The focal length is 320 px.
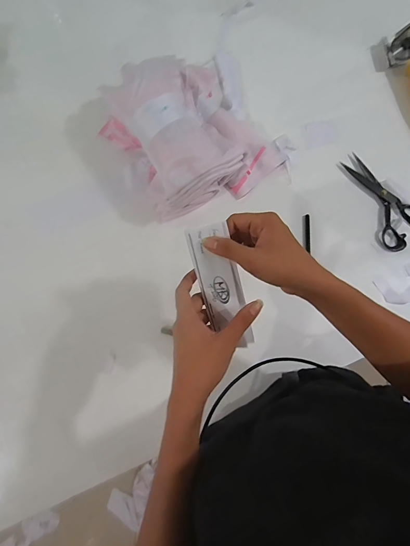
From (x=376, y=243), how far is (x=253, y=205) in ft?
0.82

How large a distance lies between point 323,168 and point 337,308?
394 mm

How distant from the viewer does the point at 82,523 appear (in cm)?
130.3

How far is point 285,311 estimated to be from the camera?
599 mm

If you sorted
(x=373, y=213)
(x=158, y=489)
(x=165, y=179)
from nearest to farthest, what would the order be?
1. (x=158, y=489)
2. (x=165, y=179)
3. (x=373, y=213)

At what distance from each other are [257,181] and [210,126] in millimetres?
133

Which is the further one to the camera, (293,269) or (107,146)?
(107,146)

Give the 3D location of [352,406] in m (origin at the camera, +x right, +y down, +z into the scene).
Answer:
(0.156, 0.141, 0.342)

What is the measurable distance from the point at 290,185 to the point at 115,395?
0.52m

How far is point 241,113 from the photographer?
649 millimetres

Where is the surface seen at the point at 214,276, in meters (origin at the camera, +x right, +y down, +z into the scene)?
(0.011, 0.004, 0.400)

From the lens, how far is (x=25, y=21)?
2.435 ft

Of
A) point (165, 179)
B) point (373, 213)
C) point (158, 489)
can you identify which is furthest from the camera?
point (373, 213)

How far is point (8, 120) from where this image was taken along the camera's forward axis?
0.71 m

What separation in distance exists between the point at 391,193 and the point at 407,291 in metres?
0.20

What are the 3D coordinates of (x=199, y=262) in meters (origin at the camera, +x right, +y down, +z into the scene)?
(-0.007, -0.013, 0.399)

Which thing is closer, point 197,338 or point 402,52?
point 197,338

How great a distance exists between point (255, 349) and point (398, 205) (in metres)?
0.40

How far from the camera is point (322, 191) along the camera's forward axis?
0.64 meters

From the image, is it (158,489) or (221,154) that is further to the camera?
(221,154)

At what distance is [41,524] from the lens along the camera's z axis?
4.235ft

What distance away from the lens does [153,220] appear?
0.64 meters

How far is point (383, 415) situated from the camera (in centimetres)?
32.4
